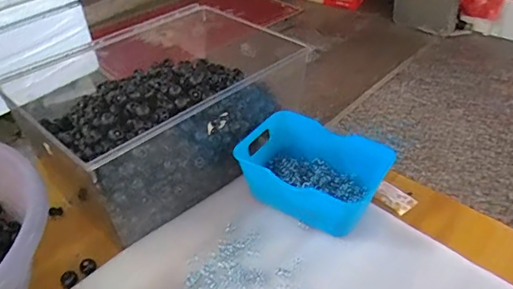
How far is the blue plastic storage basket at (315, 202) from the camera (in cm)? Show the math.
Edge pixels: (239, 141), (368, 206)
Real size ≈ 15.9 cm
Size in the image = √((368 − 239)² + (206 − 141)²) = 144 px
Focal length ≈ 450 px
Depth = focal length × real size / size in the image = 450 × 15.9 / 144 = 49.7 cm
